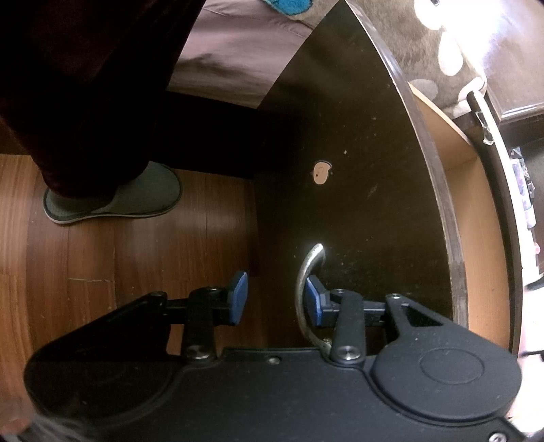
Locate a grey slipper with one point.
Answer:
(116, 201)

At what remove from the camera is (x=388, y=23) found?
0.728ft

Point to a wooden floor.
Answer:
[102,265]

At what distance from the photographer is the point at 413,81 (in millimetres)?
312

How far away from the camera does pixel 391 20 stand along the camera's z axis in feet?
0.71

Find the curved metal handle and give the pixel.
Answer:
[300,290]
